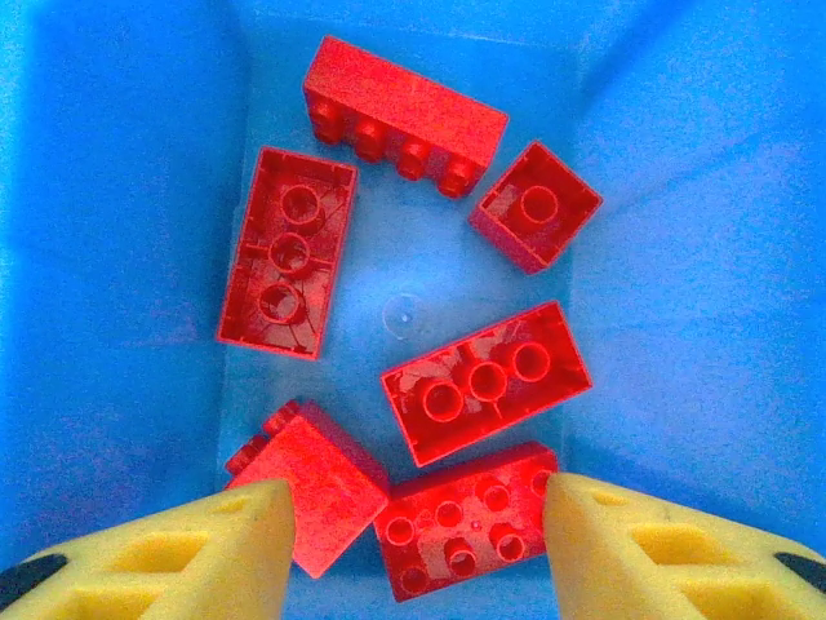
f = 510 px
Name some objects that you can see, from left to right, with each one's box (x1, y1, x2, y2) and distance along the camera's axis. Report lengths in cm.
- blue plastic bin: [0, 0, 826, 619]; 10.2 cm
- red toy brick: [218, 147, 358, 359]; 15.9 cm
- red toy brick: [226, 400, 388, 579]; 14.4 cm
- red toy brick: [303, 36, 507, 198]; 15.7 cm
- red toy brick: [374, 443, 558, 602]; 15.8 cm
- red toy brick: [381, 302, 591, 466]; 16.3 cm
- red toy brick: [468, 142, 601, 274]; 18.1 cm

